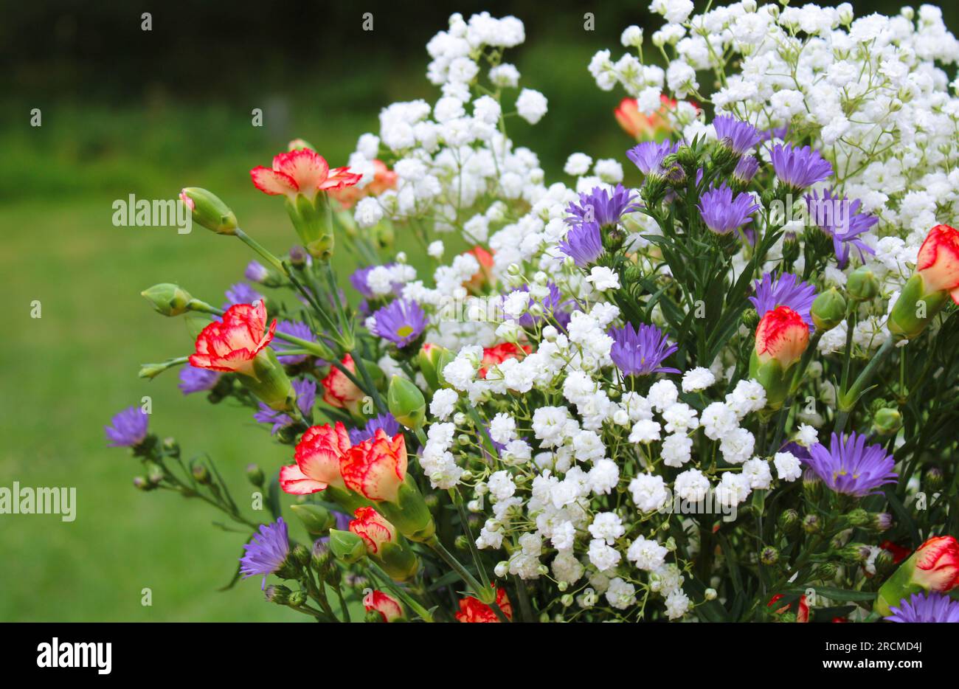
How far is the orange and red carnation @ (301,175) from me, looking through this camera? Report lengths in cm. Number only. 55
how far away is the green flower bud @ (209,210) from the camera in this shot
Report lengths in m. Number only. 0.56
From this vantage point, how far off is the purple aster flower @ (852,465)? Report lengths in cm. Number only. 49
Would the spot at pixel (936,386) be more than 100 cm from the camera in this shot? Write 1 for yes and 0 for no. 0
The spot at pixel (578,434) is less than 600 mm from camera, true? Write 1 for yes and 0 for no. 1
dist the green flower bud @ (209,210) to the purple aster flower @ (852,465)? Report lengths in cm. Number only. 24
